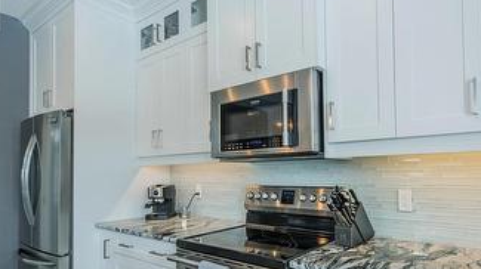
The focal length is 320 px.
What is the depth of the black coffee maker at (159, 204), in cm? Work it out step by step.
Opposite edges: (160, 184), (160, 219)
Physical size ≈ 31.1 cm
Size in the image = 219 - 184 = 35 px
Distance = focal length × physical size / size in the image = 320 × 31.1 / 35 = 284.3 cm
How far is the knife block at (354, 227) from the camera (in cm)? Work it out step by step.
Opposite edges: (334, 240), (372, 225)
Physical size ≈ 20.5 cm
Size in the image = √((372 - 334)² + (240 - 225)²) = 41 px
Distance = focal length × physical size / size in the image = 320 × 20.5 / 41 = 160.0 cm
